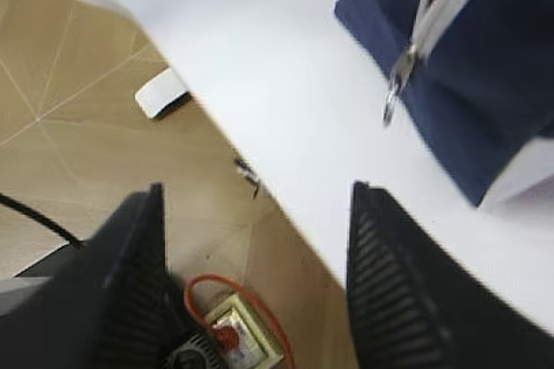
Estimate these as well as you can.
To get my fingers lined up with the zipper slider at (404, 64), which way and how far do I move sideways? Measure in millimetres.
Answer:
Right: 68 millimetres.
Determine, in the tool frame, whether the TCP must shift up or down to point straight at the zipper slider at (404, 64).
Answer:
Down.
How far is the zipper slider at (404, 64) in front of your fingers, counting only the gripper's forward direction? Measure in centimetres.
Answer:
16.6 centimetres.
